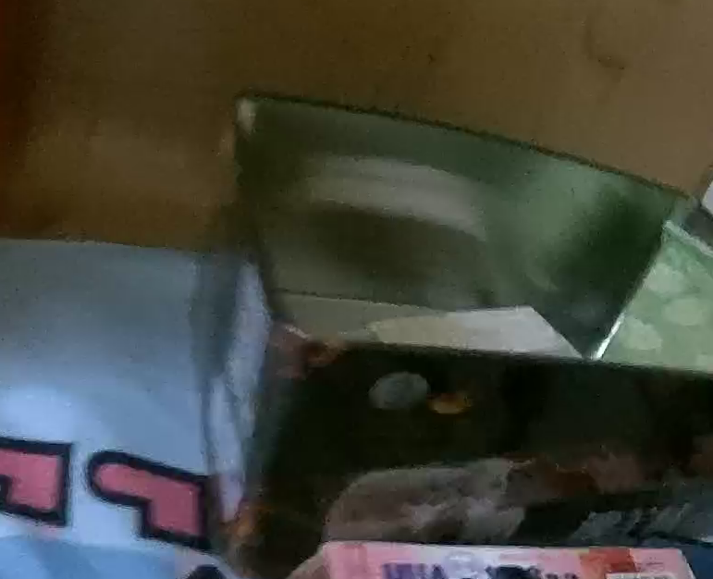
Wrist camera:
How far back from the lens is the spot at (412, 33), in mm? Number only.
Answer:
267
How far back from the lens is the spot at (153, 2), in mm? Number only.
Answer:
237
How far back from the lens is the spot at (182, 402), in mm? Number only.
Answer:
209
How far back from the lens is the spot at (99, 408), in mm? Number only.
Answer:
197
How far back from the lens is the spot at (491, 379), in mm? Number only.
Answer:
137
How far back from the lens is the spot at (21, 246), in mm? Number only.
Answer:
250
